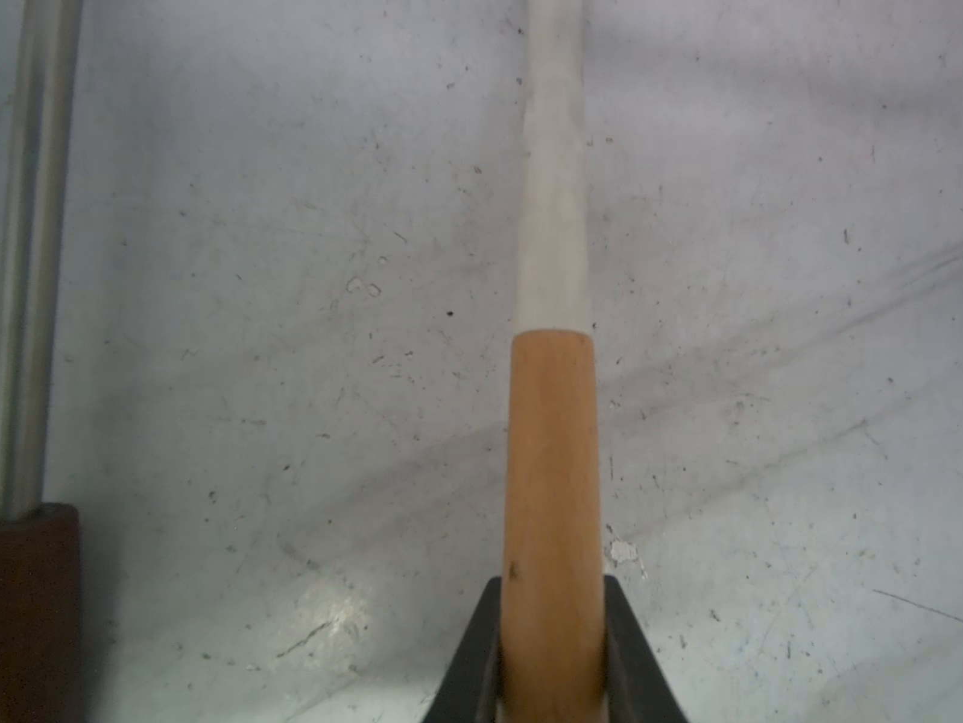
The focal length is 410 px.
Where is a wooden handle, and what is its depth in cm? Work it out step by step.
Location: (552, 564)
Edge pixels: (505, 526), (599, 526)
Size in the image = 599 − 505 = 94 px
Physical size ≈ 1.9 cm
Distance from the camera = focal length × physical size / size in the image = 410 × 1.9 / 94 = 8.3 cm
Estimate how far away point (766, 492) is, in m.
0.133
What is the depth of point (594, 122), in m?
0.123
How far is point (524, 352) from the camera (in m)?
0.090
